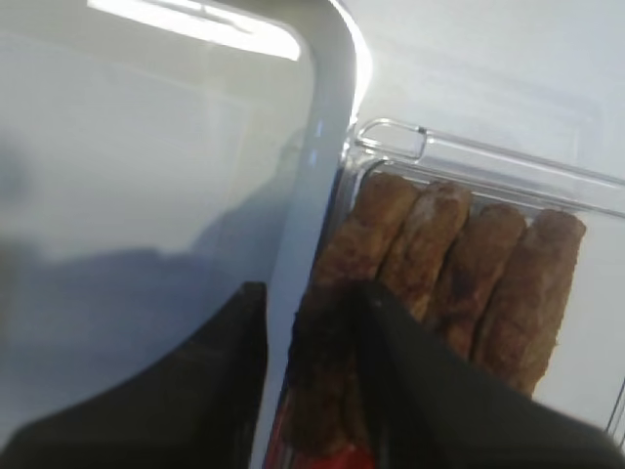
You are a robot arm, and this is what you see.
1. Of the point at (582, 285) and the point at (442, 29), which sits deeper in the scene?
the point at (582, 285)
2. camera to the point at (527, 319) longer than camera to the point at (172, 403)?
yes
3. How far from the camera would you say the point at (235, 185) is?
around 18.3 cm
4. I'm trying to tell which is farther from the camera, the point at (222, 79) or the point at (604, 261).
the point at (604, 261)
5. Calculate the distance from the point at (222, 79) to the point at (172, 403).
around 13.4 cm
